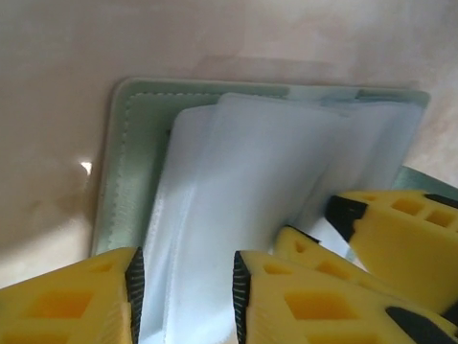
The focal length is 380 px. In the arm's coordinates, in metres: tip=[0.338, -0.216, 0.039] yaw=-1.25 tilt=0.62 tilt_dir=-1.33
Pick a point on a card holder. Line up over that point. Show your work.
Card holder: pixel (136, 174)
Where the gripper would land: (147, 220)
Error right in the picture ≈ -0.002 m
Error up in the picture ≈ 0.015 m
Picture right, in the arm's axes = (cos(yaw), sin(yaw)) = (cos(-1.25), sin(-1.25)) = (0.315, -0.949)
Picture up, in the arm's axes = (-sin(yaw), cos(yaw)) = (0.949, 0.315)
Move = error right · picture right + error up · picture up = -0.002 · (0.315, -0.949) + 0.015 · (0.949, 0.315) = (0.014, 0.007) m
Goal = tip + move = (0.338, -0.216) + (0.014, 0.007) = (0.352, -0.209) m
Length of the move = √(0.014² + 0.007²) = 0.016 m
Lined up already (within 0.02 m)? 0.016 < 0.02, so yes
